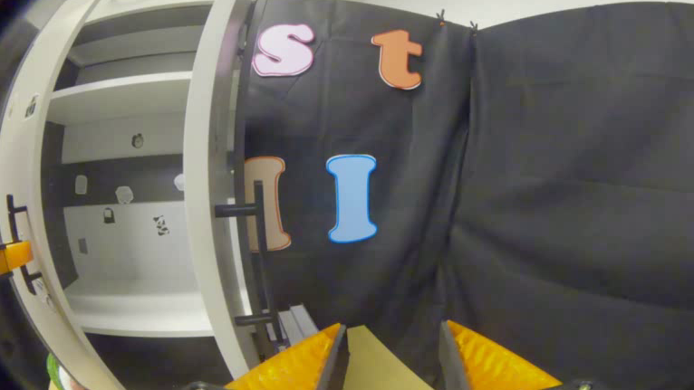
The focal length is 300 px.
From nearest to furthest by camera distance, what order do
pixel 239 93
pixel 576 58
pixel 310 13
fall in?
pixel 239 93 → pixel 576 58 → pixel 310 13

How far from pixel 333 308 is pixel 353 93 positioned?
870 mm

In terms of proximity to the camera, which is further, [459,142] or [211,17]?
[459,142]

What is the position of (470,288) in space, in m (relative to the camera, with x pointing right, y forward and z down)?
(0.461, 0.983, 0.404)

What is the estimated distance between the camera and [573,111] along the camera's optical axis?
2.104 feet

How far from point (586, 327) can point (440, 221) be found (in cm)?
70.7

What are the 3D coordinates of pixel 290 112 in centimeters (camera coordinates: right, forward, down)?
(-18.0, 86.2, -28.7)

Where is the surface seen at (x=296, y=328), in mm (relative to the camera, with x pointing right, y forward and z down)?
(-126, 602, 342)

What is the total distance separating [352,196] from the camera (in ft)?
3.19

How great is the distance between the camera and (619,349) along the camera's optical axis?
413mm

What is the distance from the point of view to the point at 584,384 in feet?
0.16

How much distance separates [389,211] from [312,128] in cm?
42.0

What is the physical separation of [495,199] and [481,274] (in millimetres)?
314

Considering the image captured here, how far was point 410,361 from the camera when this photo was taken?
124.9cm

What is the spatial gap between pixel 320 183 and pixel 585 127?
84.1 centimetres

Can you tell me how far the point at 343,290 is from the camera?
1.02 m

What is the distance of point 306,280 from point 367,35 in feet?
3.31

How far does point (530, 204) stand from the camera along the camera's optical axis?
2.537ft

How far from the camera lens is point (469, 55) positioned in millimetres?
1018

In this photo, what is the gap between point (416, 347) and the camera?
1.23 metres

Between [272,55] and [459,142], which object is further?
[459,142]

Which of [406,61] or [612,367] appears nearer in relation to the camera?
[612,367]

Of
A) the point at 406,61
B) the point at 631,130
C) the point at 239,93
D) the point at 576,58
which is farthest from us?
the point at 406,61
